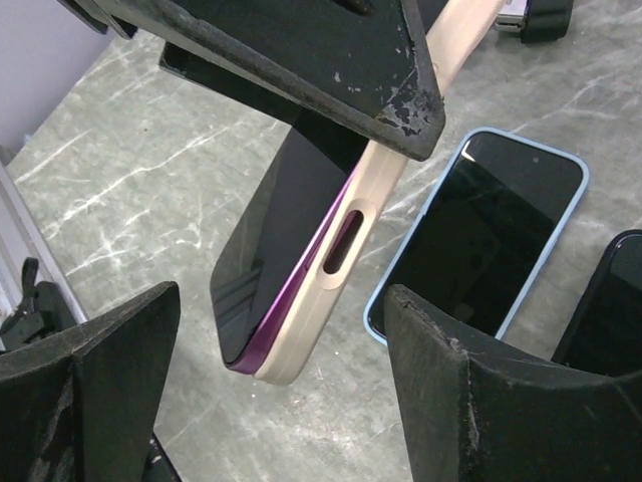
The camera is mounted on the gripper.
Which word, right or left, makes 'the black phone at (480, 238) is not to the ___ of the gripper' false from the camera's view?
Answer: right
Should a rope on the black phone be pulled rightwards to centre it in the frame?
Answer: no
